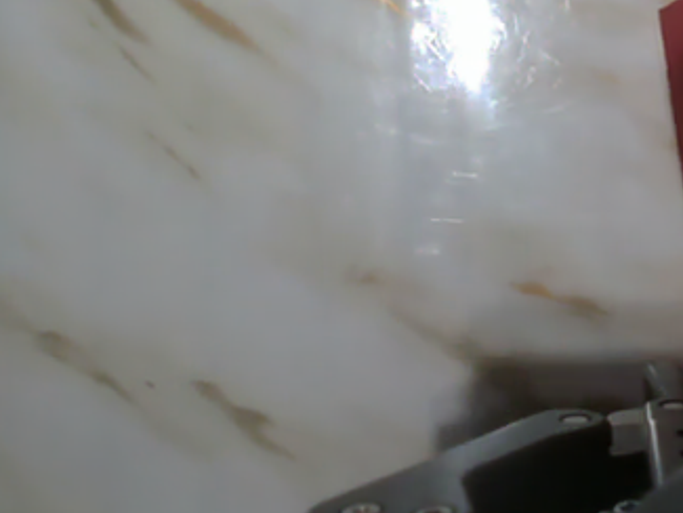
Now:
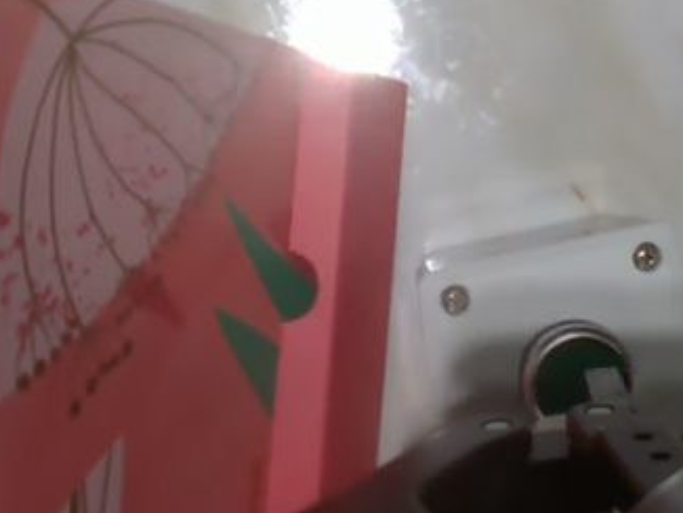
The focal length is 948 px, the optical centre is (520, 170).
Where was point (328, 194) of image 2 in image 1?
out of view
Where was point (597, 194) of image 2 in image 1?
out of view
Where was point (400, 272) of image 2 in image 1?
out of view
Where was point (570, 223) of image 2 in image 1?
out of view
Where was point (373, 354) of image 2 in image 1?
out of view
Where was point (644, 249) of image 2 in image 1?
out of view
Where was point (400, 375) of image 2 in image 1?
out of view
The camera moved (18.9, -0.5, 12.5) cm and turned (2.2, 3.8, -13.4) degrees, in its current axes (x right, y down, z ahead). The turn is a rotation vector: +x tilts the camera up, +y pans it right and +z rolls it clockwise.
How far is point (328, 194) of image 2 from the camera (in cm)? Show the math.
Match in image 1: out of view, so can't triangulate
Depth by eye ≈ 29.0 cm
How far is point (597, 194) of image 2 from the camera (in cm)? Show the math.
Match in image 1: out of view, so can't triangulate
Depth by eye ≈ 32.7 cm
